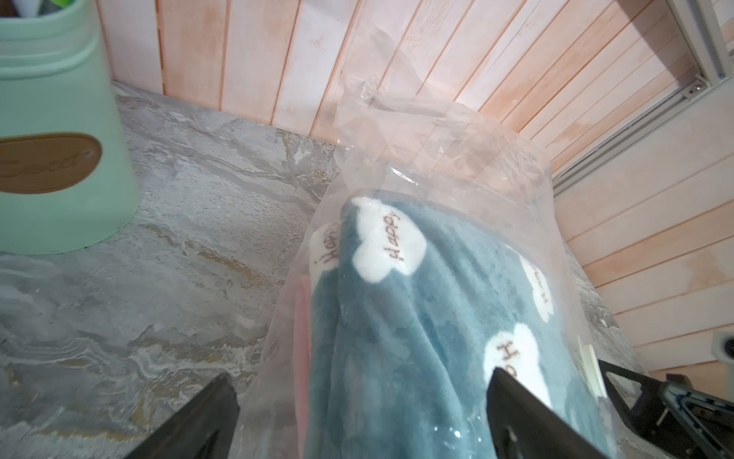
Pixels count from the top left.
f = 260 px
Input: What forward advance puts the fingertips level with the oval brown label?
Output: Roughly 9.5 centimeters
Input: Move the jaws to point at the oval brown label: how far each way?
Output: Left: 17.6 centimeters, then up: 5.5 centimeters
